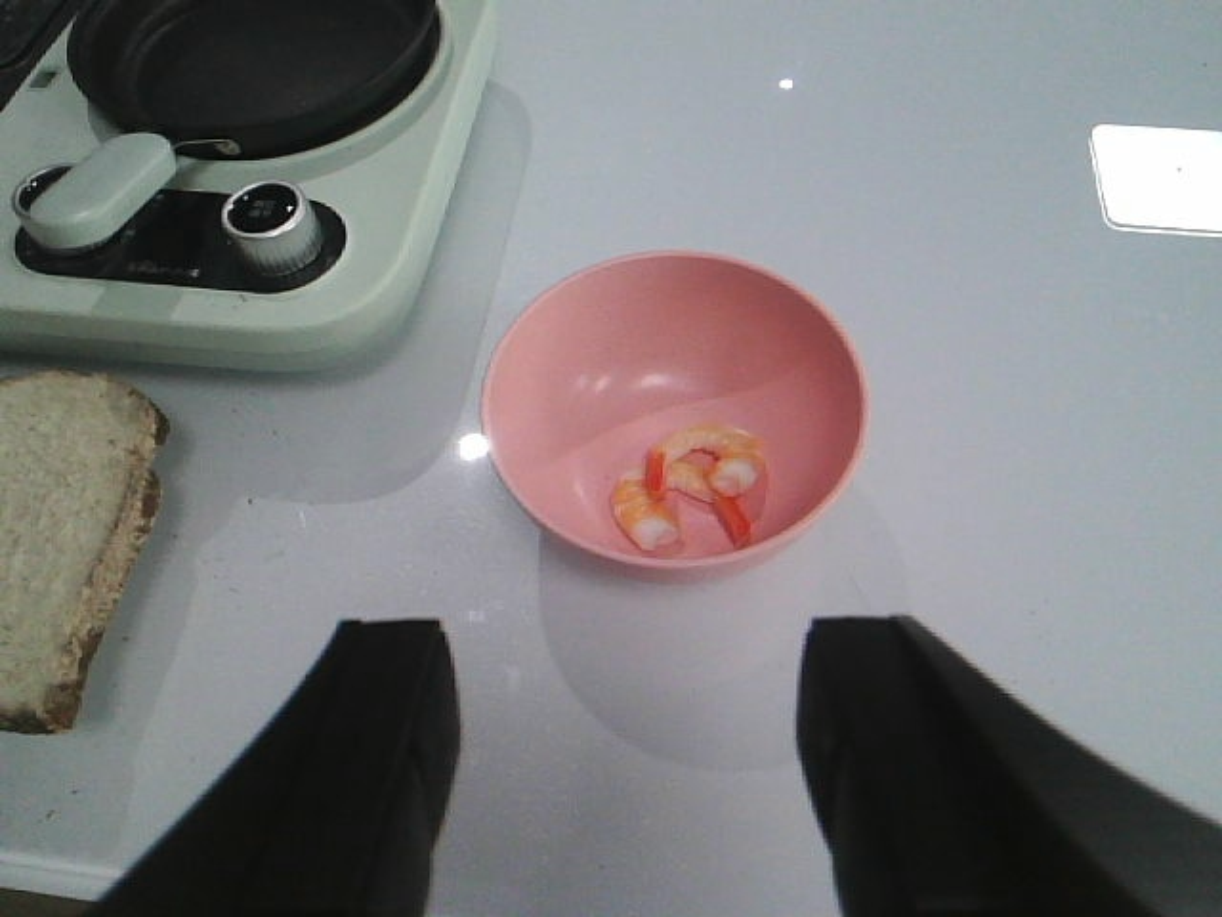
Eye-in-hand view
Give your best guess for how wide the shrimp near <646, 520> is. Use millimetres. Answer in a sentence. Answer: From the image, the width of the shrimp near <646, 520> is estimated at 19 millimetres.
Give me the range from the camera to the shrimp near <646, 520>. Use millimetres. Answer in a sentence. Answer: The z-distance from the camera to the shrimp near <646, 520> is 351 millimetres.
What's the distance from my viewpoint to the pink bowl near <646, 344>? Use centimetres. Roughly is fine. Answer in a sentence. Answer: The distance from the camera to the pink bowl near <646, 344> is 37 centimetres.
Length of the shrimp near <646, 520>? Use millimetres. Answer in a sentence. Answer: The object referred to as the shrimp near <646, 520> is roughly 30 millimetres long.
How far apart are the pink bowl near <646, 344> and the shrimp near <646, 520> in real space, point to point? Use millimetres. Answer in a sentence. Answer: The Euclidean distance from the pink bowl near <646, 344> to the shrimp near <646, 520> measures 72 millimetres.
